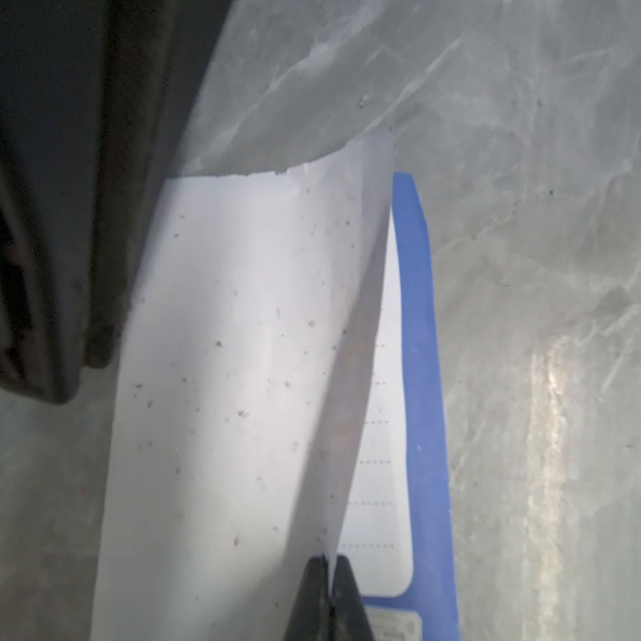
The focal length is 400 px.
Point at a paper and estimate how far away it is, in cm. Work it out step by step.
Location: (245, 385)
Edges: (116, 403), (393, 432)
Size in the image = sqrt((393 - 116)^2 + (432 - 403)^2) = 279 px
Actual size ≈ 7.5 cm
Distance = focal length * actual size / size in the image = 400 * 7.5 / 279 = 10.8 cm
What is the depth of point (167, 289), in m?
0.115
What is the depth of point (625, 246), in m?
0.112
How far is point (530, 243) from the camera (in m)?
0.113
